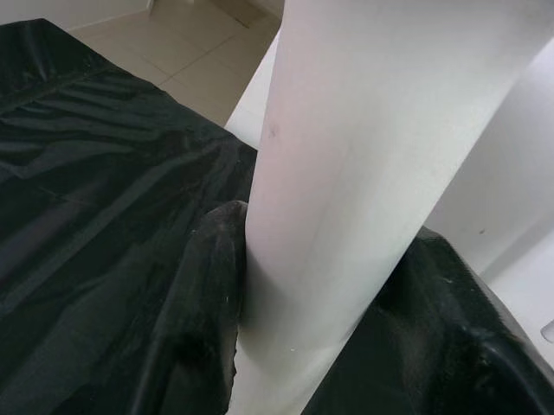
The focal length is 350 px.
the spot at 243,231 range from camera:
7.8 centimetres.
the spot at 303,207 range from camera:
6.0 centimetres.
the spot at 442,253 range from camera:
7.0 centimetres.
